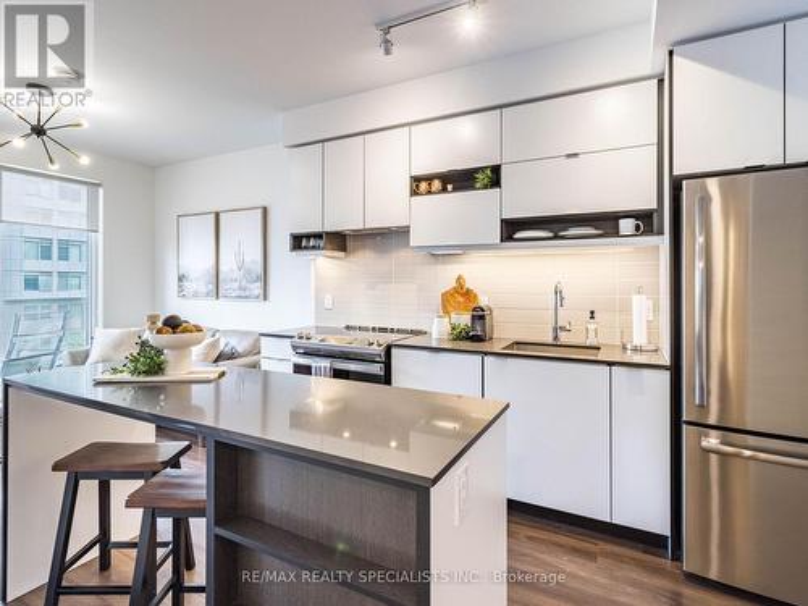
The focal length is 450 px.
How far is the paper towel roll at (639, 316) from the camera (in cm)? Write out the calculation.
Opposite edges: (640, 293), (640, 346)
True size ≈ 30.1 cm
Size in the image = 346 - 293 = 53 px
Depth = focal length × true size / size in the image = 450 × 30.1 / 53 = 255.6 cm
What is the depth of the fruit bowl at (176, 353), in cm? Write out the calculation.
Opposite edges: (149, 339), (203, 339)
True size ≈ 22.5 cm
Size in the image = 203 - 149 = 54 px
Depth = focal length × true size / size in the image = 450 × 22.5 / 54 = 187.5 cm
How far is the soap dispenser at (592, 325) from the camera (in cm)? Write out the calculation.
Opposite edges: (591, 309), (591, 345)
True size ≈ 22.6 cm
Size in the image = 345 - 309 = 36 px
Depth = focal length × true size / size in the image = 450 × 22.6 / 36 = 282.5 cm
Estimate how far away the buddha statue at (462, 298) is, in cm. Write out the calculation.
Opposite edges: (441, 313), (471, 287)
True size ≈ 28.7 cm
Size in the image = √((471 - 441)² + (313 - 287)²) = 40 px
Depth = focal length × true size / size in the image = 450 × 28.7 / 40 = 322.9 cm
